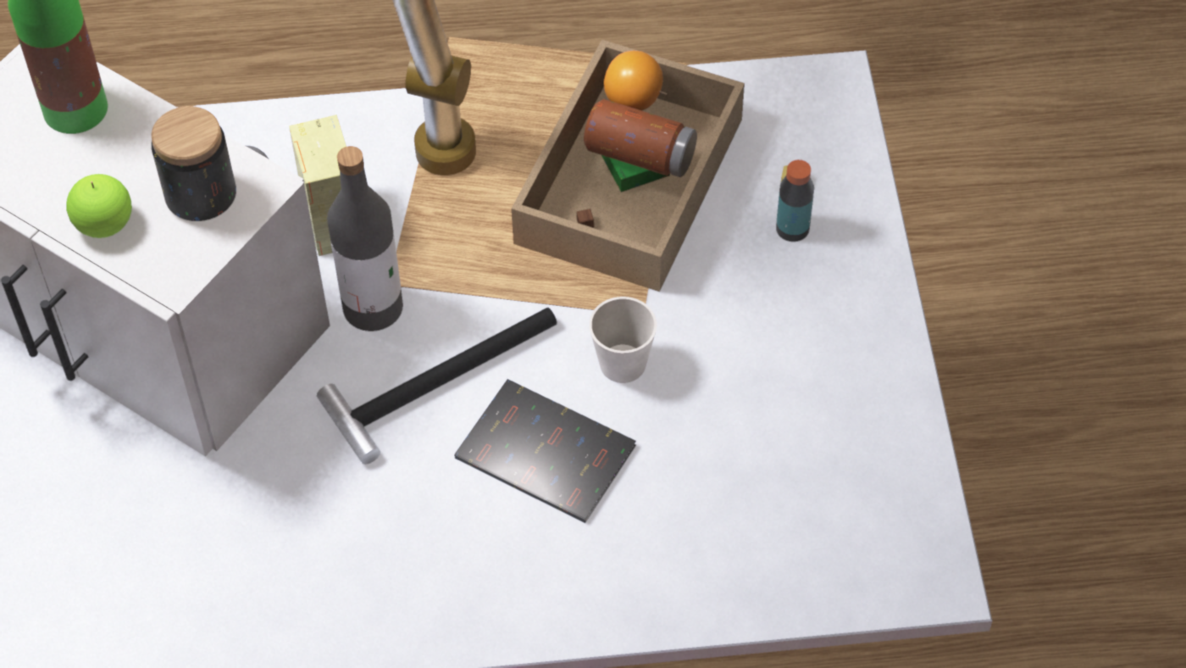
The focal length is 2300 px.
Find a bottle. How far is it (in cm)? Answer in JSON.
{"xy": [795, 202], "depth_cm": 285.9}
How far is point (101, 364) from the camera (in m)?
2.736
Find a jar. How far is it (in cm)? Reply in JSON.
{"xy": [193, 164], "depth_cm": 250.5}
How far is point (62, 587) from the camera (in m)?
2.659
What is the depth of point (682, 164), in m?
2.908
